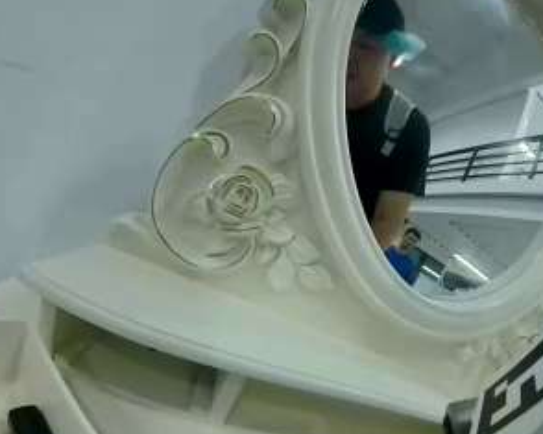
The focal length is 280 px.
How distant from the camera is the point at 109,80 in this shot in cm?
31.1

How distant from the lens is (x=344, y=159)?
0.936 ft

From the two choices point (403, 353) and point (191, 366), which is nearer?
point (191, 366)

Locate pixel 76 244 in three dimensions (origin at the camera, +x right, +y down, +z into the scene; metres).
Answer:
(-0.237, 0.021, 0.304)

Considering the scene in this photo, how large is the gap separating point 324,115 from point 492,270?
16.301 ft

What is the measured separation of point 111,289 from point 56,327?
0.209ft

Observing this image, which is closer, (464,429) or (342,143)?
(464,429)

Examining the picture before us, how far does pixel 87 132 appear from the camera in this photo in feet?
1.01

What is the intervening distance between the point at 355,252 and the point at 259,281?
0.11 meters

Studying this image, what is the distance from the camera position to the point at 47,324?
0.563ft

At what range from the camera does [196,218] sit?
0.28 m

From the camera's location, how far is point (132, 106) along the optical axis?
0.32 metres

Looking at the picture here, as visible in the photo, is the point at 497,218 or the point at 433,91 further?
the point at 433,91

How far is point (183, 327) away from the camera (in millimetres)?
168

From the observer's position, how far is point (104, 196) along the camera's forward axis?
0.31 m

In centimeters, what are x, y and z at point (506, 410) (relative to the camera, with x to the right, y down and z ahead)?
(9.5, 6.8, 7.1)

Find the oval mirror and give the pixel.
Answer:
(458, 111)

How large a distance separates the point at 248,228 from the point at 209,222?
41 millimetres
